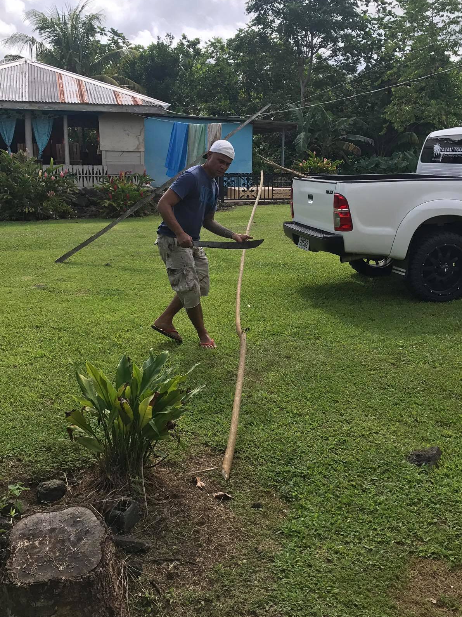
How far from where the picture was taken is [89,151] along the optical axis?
67.5 ft

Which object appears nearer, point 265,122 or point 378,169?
point 265,122

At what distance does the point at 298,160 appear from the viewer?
26.3m

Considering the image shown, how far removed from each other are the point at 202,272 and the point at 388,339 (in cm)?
174

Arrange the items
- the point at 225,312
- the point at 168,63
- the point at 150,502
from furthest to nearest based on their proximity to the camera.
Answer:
the point at 168,63, the point at 225,312, the point at 150,502

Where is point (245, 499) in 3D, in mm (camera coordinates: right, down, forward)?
(74, 949, 2946)

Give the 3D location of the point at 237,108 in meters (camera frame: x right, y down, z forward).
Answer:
(0.37, -11.05, 32.66)

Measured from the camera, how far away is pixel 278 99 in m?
31.7

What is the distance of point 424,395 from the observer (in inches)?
161

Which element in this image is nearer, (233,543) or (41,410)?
(233,543)

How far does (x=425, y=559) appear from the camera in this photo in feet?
8.28

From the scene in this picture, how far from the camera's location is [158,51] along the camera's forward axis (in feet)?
105

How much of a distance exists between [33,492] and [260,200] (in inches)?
622

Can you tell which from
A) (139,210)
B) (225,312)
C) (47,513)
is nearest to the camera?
(47,513)

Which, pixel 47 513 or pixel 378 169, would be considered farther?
pixel 378 169

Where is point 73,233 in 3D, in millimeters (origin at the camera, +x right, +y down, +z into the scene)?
(-3153, -1496, 11840)

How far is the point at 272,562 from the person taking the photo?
98.5 inches

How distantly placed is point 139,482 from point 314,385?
175 cm

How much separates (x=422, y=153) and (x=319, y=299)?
2.53m

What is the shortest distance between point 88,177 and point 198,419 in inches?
557

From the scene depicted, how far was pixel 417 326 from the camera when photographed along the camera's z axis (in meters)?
5.54

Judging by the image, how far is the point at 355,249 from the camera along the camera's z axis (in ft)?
19.8

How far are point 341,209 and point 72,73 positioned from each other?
15.2 metres
